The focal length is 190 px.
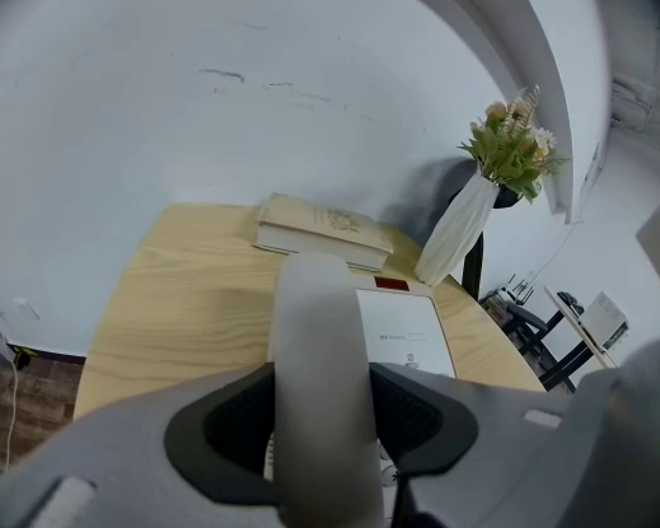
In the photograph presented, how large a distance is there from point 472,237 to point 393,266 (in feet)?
0.512

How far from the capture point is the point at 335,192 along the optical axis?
0.462 meters

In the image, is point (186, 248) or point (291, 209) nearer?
point (186, 248)

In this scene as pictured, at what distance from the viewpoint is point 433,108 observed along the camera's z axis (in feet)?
1.303

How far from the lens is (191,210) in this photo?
1.067 ft

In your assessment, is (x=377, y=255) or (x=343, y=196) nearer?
(x=377, y=255)

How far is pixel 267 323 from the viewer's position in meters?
0.195

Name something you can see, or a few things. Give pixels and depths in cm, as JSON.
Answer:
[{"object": "grey handset", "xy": [318, 319], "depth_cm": 9.5}]

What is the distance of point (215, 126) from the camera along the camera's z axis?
283 millimetres

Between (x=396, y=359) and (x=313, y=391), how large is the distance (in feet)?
0.297

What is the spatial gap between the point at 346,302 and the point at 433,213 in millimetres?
653

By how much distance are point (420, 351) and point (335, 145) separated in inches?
16.57

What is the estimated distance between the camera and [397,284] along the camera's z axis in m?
0.185

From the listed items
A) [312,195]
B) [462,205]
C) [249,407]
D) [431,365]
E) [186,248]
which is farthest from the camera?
[312,195]

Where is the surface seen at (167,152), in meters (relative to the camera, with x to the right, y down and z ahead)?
(-0.307, -0.219, 0.269)

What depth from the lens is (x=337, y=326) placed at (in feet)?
0.310

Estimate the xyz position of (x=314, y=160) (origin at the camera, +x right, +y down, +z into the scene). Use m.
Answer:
(-0.032, -0.228, 0.397)

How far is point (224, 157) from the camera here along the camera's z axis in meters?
0.323
